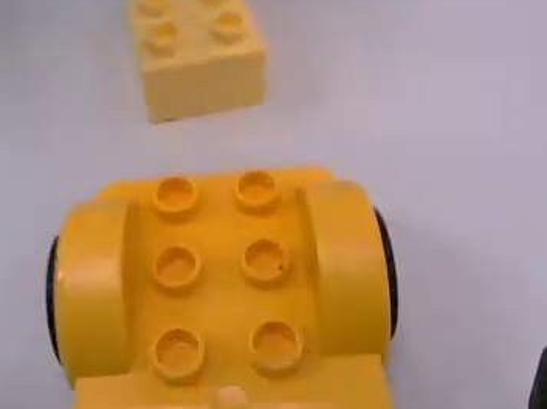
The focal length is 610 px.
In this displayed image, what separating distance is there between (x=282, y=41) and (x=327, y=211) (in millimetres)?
88

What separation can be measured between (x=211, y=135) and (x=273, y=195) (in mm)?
46

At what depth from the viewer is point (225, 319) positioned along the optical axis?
10.9cm

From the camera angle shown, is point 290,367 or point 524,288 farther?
point 524,288

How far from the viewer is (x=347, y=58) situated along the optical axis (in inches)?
7.02

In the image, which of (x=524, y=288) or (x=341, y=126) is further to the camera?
(x=341, y=126)

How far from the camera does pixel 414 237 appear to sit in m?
0.143

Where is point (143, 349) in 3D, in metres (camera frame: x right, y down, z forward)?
(-0.022, 0.025, 0.104)

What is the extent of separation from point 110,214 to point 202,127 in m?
0.059

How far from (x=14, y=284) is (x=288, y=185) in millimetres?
66

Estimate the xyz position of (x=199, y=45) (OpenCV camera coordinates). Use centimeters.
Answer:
(-1.9, -4.1, 15.3)

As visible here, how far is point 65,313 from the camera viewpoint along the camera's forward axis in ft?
0.325

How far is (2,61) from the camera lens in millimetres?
177

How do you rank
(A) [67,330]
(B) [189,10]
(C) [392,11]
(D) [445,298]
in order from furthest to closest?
(C) [392,11] > (B) [189,10] > (D) [445,298] > (A) [67,330]

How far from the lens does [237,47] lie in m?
0.153

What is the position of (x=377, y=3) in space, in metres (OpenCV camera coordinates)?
(0.033, -0.065, 0.194)

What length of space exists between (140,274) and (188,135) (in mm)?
57

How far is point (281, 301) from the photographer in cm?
11.1

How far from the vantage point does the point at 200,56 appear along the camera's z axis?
0.151 metres

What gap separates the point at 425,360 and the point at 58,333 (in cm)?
7.2

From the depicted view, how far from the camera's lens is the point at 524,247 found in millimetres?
142

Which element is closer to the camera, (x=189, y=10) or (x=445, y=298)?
(x=445, y=298)

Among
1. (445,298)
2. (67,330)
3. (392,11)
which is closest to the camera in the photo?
(67,330)
